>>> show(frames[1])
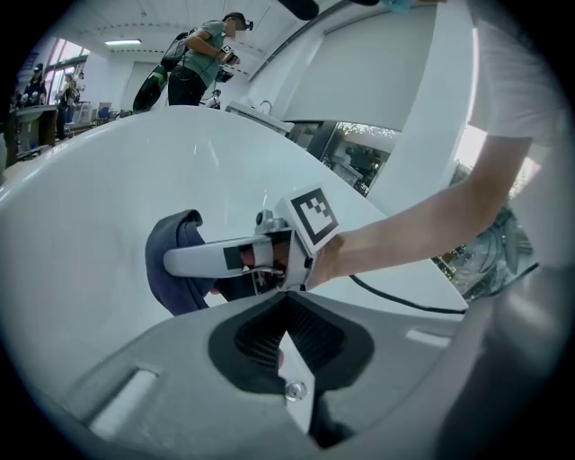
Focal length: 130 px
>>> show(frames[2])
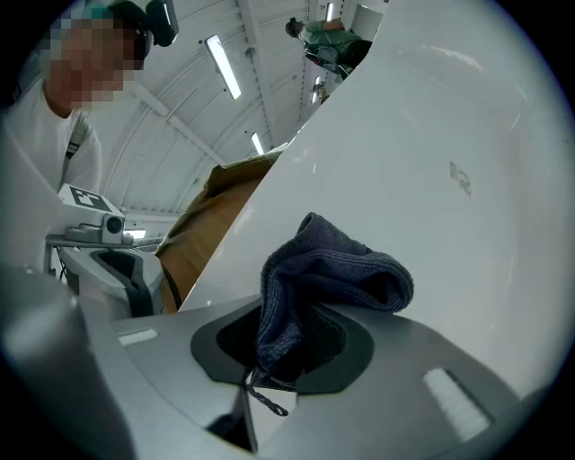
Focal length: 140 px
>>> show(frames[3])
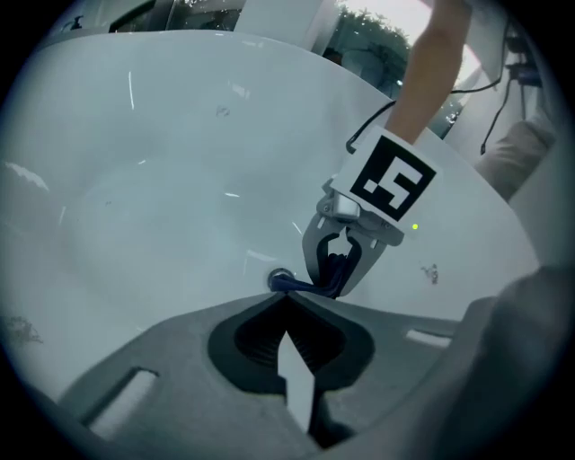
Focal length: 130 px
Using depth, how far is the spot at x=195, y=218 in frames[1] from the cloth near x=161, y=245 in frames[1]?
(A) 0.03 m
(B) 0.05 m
(B) 0.05 m
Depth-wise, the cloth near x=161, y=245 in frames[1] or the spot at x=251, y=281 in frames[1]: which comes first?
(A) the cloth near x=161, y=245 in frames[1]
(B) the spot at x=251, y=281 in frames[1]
(A) the cloth near x=161, y=245 in frames[1]
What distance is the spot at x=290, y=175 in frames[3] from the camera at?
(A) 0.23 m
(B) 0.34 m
(B) 0.34 m
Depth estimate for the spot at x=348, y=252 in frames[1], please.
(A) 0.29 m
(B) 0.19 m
(B) 0.19 m
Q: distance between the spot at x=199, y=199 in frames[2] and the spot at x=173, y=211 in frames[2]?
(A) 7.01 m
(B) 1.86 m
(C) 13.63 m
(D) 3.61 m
(D) 3.61 m
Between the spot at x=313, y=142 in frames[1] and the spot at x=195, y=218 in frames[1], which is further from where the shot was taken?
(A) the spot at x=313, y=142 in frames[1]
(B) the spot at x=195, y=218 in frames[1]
(A) the spot at x=313, y=142 in frames[1]
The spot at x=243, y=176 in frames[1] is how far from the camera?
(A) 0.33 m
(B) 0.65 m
(B) 0.65 m
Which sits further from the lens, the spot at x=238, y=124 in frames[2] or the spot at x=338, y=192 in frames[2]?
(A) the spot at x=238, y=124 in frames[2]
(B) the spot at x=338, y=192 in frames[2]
(A) the spot at x=238, y=124 in frames[2]
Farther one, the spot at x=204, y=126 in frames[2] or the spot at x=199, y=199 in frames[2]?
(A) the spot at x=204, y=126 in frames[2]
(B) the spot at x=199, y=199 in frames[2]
(A) the spot at x=204, y=126 in frames[2]
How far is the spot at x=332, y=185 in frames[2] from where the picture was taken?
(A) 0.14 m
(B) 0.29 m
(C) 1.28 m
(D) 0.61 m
(A) 0.14 m
